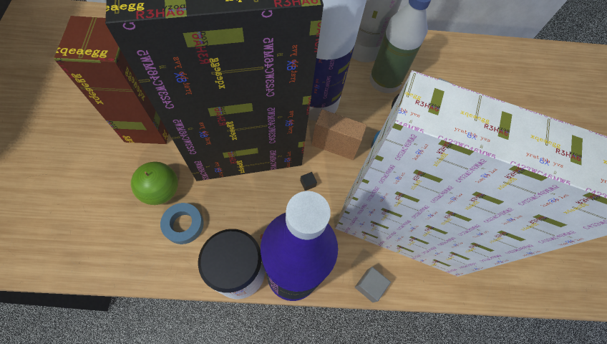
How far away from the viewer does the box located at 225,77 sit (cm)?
34.6 centimetres
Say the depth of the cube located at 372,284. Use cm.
47.5 centimetres
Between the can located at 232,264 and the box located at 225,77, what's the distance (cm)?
20.9 centimetres
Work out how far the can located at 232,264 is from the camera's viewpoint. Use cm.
40.0 centimetres
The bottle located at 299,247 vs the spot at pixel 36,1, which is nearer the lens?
the bottle located at 299,247
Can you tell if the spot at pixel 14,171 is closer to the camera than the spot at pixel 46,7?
yes
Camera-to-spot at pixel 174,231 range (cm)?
51.9 centimetres
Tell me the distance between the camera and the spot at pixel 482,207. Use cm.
31.7 centimetres
